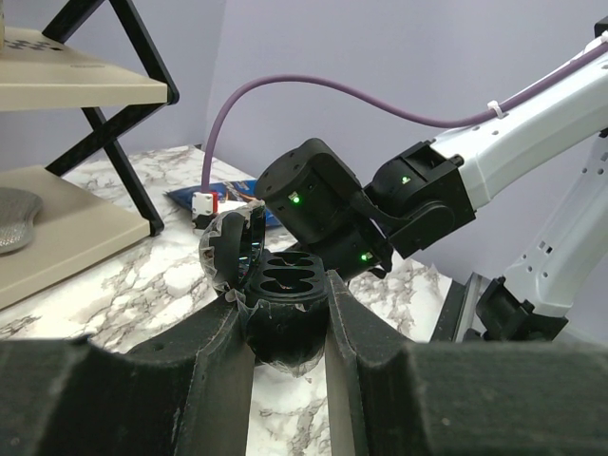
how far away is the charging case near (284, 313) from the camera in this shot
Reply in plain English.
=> Estimated at 100 millimeters.
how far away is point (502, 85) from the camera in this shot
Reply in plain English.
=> Estimated at 640 millimeters.
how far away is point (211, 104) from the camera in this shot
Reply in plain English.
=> Estimated at 951 millimeters.
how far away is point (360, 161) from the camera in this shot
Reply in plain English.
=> Estimated at 806 millimeters.
